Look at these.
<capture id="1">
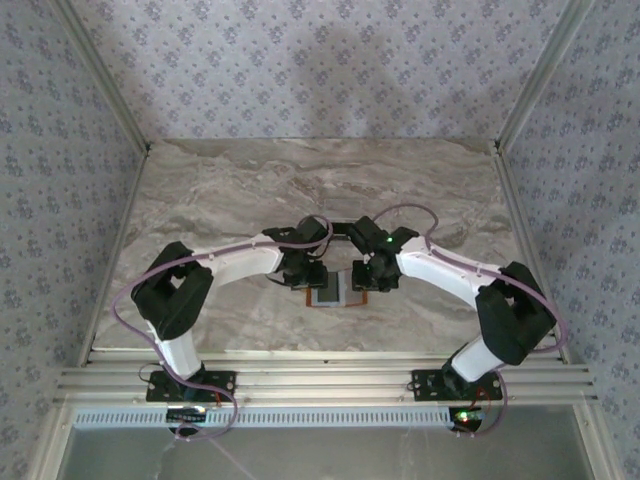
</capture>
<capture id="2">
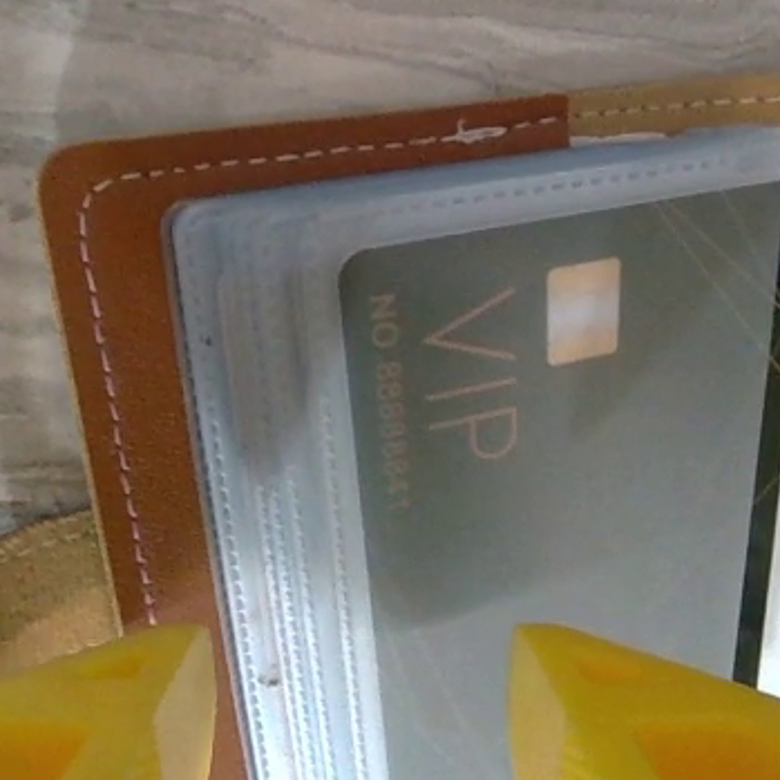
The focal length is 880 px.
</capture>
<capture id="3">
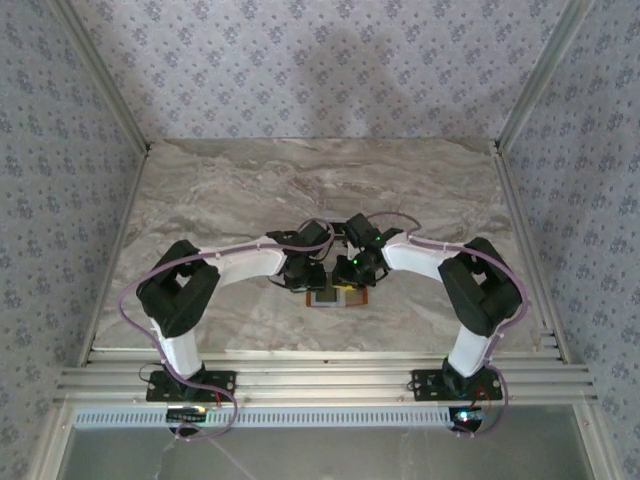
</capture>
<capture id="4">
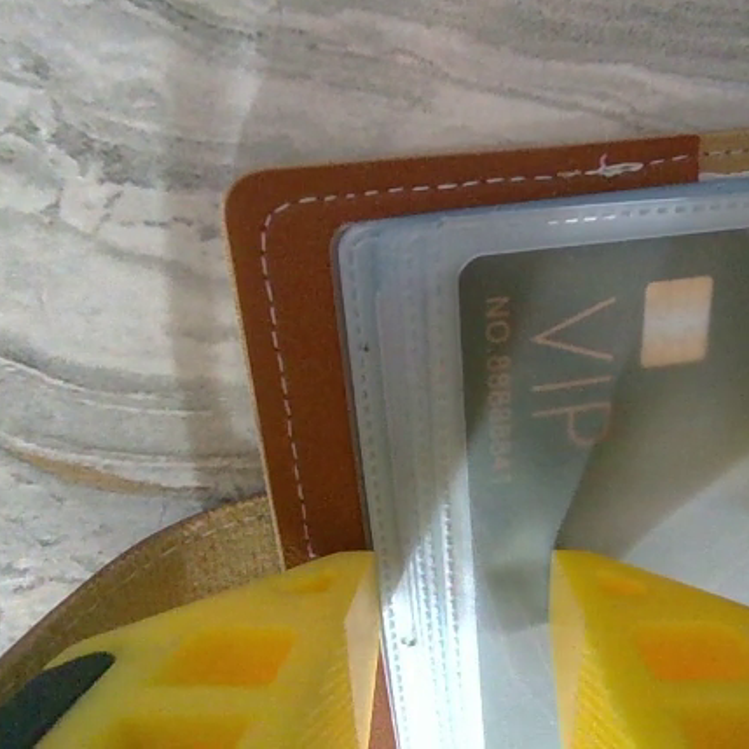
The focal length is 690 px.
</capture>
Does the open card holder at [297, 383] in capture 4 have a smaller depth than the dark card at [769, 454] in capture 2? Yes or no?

Yes

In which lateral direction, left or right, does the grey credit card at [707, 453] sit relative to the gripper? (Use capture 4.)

Right

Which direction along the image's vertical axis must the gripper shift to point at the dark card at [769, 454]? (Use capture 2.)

Up

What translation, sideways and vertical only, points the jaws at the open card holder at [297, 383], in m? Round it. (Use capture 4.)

Left: 0.02 metres, up: 0.03 metres

